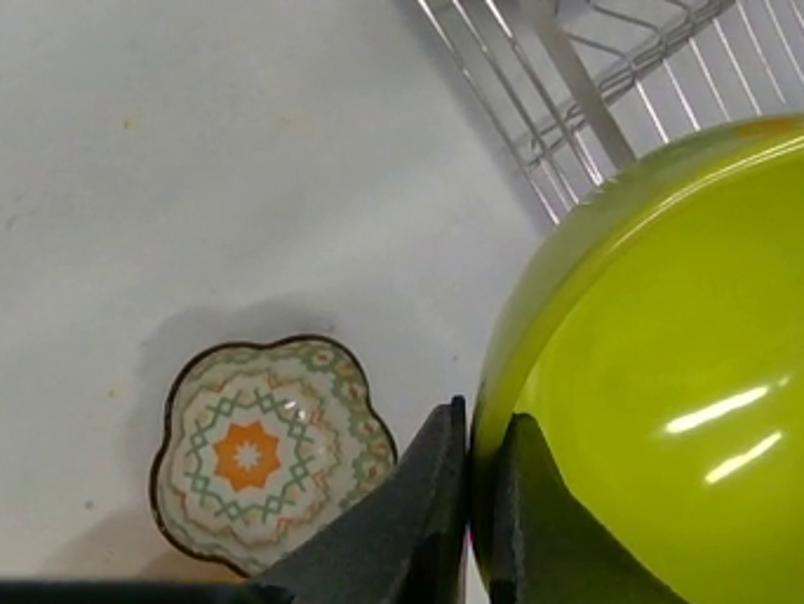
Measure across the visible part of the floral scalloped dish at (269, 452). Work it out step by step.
Physical size: about 9.6 cm
Edges: (156, 515), (363, 372)
Apparent size = sqrt((363 - 156)^2 + (515 - 372)^2) = 252 px
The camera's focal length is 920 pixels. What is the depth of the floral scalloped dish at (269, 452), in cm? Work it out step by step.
Distance from the camera = focal length * physical size / apparent size = 920 * 9.6 / 252 = 35.0 cm
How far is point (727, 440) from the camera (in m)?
0.184
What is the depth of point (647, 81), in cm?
55.3
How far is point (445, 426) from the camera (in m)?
0.132
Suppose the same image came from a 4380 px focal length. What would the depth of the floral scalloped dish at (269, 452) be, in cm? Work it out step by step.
Distance from the camera = focal length * physical size / apparent size = 4380 * 9.6 / 252 = 166.9 cm
